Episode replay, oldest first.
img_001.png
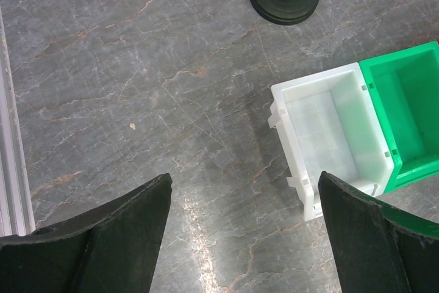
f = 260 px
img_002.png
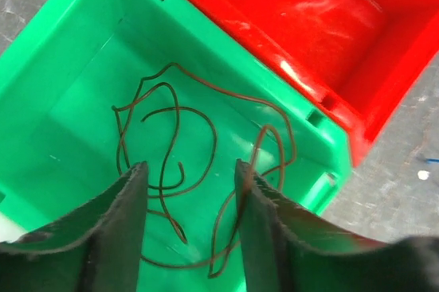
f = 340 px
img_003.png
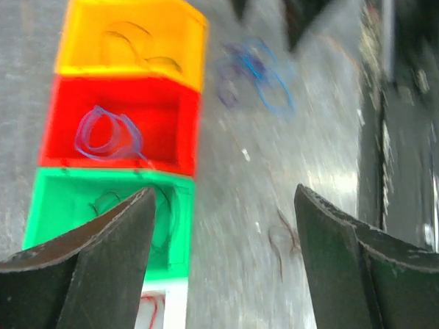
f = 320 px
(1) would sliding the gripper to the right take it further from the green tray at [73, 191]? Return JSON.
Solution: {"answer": true}
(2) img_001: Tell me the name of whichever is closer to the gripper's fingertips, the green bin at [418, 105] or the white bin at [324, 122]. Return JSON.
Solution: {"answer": "white bin"}
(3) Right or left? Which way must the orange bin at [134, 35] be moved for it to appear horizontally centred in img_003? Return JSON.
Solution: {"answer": "right"}
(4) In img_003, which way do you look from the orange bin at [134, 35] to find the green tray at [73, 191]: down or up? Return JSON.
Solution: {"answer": "down"}
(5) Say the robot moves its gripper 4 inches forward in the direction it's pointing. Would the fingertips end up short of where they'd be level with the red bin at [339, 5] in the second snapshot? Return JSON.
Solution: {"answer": true}
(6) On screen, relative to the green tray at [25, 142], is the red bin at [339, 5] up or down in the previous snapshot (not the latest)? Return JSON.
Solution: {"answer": "up"}
